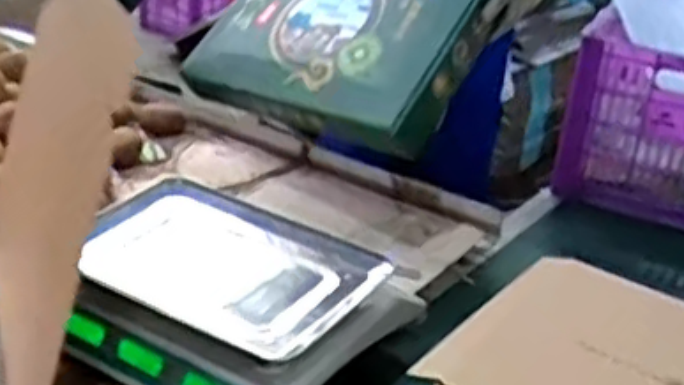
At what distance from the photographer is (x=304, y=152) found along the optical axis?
4.941 feet

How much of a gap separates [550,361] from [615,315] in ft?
0.277

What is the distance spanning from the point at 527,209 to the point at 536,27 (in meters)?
1.167

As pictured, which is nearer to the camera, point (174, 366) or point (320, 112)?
point (174, 366)

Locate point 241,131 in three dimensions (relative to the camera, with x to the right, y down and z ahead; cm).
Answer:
(-15.1, -9.2, 153.6)

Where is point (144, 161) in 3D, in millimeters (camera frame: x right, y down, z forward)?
(-287, -45, 1481)

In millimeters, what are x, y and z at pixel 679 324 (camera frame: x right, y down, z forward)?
(327, 128, 1015)

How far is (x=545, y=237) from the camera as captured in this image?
1.521 metres

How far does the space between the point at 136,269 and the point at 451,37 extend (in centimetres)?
48.5

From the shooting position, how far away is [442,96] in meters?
1.278

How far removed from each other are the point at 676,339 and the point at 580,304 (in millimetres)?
93

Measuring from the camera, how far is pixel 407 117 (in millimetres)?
1268

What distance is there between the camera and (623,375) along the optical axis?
3.161 feet

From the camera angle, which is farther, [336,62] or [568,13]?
[568,13]

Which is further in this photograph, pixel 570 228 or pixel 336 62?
pixel 570 228

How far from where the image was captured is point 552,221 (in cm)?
155.8

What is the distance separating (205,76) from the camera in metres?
1.437

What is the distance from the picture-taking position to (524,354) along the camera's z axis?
981 mm

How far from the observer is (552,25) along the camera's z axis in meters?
2.663

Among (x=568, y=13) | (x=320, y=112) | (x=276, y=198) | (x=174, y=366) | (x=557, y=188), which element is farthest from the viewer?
(x=568, y=13)

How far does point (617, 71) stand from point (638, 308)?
1.918 feet

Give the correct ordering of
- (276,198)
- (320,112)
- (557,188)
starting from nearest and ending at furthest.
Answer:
(320,112), (276,198), (557,188)

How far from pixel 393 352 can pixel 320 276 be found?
203 millimetres
